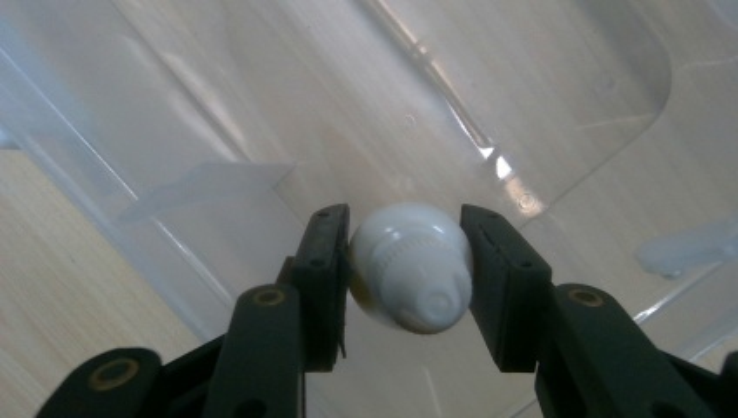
Question: Looking at the picture, what's the actual width of the small white bottle seen at column 411, row 249 in centimetres?
Answer: About 2.6 cm.

Question: The small white bottle seen at column 411, row 249 — depth in centimetres?
Answer: About 7.8 cm.

